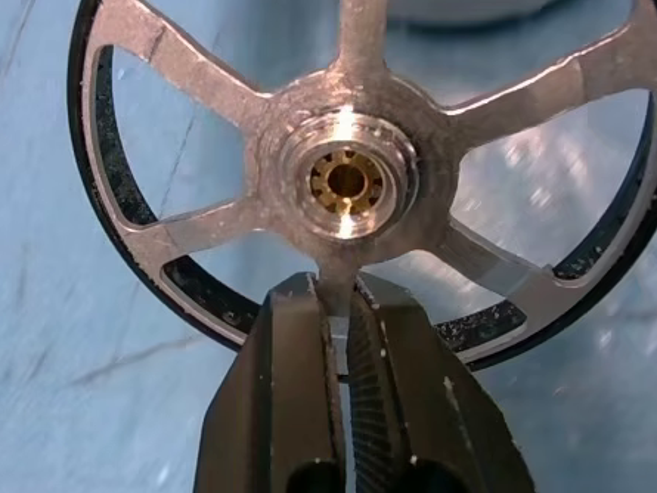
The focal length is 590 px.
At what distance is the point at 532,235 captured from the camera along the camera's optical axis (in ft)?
0.47

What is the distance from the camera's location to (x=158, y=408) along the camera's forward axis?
0.15 m

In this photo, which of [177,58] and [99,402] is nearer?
[177,58]

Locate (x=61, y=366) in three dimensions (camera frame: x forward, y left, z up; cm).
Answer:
(16.2, 7.8, -3.5)

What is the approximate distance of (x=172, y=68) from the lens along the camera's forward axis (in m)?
0.09

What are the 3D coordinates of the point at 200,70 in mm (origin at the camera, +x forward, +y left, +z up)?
(87, 20, 27)

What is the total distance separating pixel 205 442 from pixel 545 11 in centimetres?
14.5

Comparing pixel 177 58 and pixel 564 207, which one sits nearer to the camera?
pixel 177 58

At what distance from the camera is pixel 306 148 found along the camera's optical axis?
0.09m

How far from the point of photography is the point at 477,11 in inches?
6.06

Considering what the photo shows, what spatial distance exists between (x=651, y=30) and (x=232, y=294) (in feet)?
0.26

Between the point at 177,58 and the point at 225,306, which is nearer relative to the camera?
the point at 177,58

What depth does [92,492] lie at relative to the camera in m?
0.15

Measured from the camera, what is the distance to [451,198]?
94mm

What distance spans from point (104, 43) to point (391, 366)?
6.5cm

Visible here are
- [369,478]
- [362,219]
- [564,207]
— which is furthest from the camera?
[564,207]

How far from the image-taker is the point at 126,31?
0.282ft

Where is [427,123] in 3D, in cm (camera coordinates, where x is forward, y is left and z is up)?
(8.9, -1.5, 1.8)

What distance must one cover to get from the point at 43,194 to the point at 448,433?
6.48 inches

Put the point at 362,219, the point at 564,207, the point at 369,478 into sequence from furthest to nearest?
the point at 564,207 > the point at 362,219 > the point at 369,478

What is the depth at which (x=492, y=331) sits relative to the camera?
10.6 centimetres

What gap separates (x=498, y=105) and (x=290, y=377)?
50 mm

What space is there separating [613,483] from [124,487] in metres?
0.12
